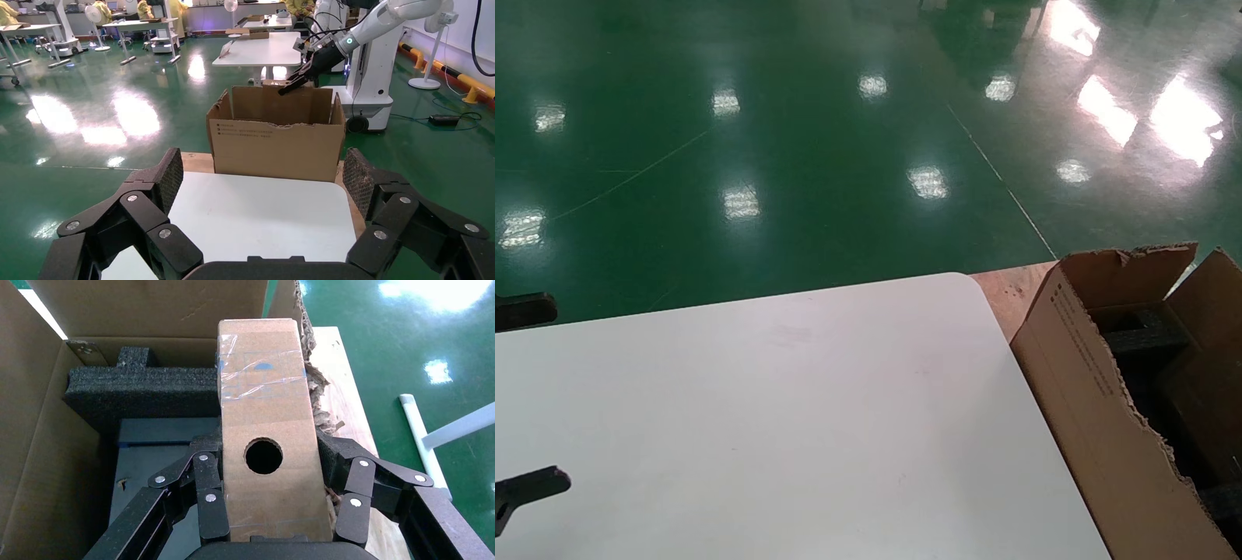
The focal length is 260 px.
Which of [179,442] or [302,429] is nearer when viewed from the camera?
[302,429]

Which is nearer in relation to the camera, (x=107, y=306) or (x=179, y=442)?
(x=107, y=306)

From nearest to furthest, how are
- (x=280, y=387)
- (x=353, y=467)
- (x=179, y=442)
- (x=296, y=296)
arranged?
(x=353, y=467), (x=280, y=387), (x=296, y=296), (x=179, y=442)

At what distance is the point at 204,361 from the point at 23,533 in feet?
1.03

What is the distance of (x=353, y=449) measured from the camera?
121mm

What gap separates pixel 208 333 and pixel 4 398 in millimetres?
246

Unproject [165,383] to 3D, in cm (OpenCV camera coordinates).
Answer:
(-11.6, -5.4, 35.3)

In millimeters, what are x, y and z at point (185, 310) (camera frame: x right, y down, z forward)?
(-85, -150, 337)

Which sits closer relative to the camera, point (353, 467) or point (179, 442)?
point (353, 467)

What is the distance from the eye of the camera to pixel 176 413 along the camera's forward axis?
399 millimetres

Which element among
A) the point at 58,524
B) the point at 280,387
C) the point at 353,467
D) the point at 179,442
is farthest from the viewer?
the point at 179,442

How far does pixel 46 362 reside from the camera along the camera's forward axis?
31.3cm

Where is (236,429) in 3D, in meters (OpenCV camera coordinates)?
(-0.007, 0.003, 0.131)

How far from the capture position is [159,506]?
92 mm

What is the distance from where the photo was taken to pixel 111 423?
405mm

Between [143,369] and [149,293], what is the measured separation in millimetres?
100

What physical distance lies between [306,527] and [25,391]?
330 mm

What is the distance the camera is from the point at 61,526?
0.33 m

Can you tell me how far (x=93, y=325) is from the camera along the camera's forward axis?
0.34 m

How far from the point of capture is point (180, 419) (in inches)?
16.18

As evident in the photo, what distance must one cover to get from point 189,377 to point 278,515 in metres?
0.28

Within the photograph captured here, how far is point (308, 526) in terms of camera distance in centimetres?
11.7

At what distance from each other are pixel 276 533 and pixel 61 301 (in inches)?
14.42
